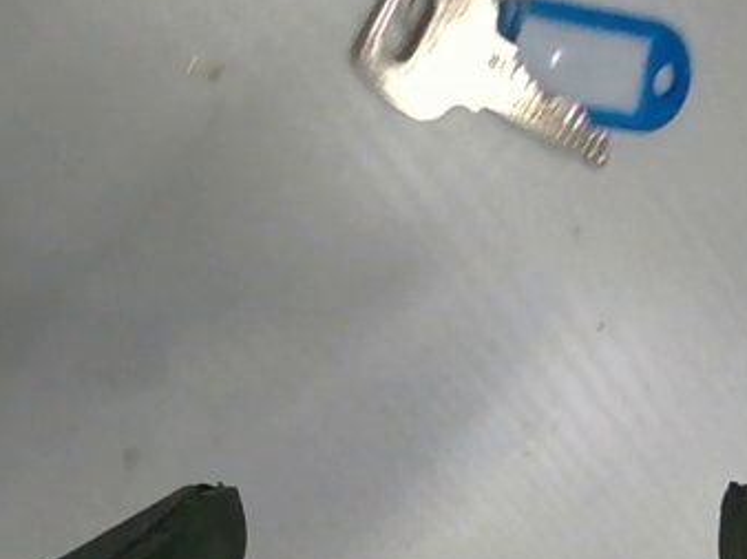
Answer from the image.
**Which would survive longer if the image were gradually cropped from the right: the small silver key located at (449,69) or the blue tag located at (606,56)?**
The small silver key.

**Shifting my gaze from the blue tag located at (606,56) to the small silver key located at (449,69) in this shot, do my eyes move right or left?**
Left.

